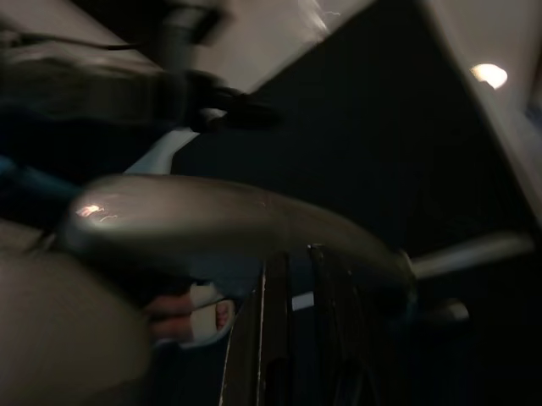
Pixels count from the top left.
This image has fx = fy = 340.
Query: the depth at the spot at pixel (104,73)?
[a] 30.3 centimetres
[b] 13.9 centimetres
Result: a
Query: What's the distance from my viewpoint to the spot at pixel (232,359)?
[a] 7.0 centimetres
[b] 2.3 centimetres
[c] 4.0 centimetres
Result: a
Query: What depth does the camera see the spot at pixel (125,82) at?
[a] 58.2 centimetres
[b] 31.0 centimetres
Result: b
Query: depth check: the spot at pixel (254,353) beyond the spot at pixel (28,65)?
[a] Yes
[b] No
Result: b
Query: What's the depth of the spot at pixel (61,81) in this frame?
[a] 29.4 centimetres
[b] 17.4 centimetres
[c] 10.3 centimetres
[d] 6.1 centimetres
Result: a
